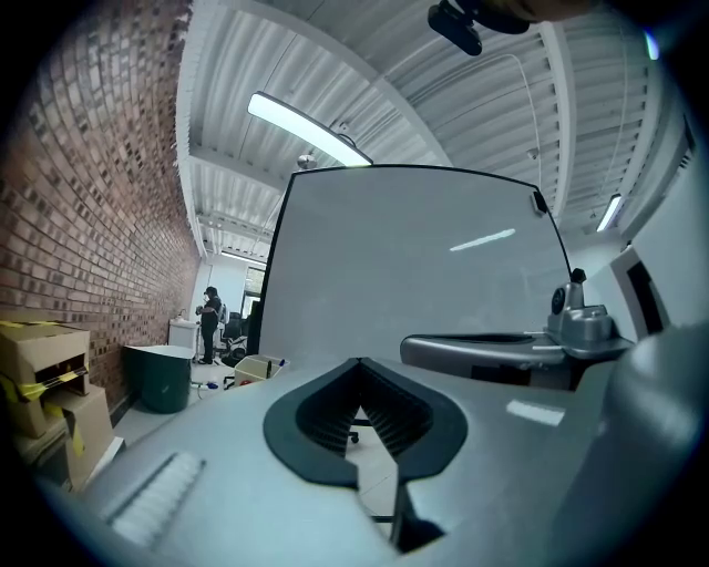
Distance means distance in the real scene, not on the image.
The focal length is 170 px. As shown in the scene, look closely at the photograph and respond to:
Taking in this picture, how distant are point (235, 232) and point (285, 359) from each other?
11.933ft

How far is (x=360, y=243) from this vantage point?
0.53 metres

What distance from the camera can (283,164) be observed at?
1.86m

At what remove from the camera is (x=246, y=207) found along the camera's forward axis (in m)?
2.64

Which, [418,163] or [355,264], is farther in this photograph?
[418,163]

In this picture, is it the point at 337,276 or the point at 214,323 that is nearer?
the point at 337,276

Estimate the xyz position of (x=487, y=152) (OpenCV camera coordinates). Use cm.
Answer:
(160.4, -155.5, 140.6)

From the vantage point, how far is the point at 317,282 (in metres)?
0.50

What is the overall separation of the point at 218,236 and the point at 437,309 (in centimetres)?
445.4

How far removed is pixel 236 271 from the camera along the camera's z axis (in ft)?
12.18

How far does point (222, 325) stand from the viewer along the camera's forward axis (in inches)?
133.51

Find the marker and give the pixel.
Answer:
(278, 363)

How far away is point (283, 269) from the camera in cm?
52.2

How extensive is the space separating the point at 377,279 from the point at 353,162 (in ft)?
4.72

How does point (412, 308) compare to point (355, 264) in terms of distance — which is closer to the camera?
point (412, 308)

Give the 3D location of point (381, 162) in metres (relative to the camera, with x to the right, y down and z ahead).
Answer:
(0.325, -1.484, 1.835)

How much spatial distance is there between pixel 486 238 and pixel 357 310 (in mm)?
508

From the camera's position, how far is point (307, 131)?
1.07 meters
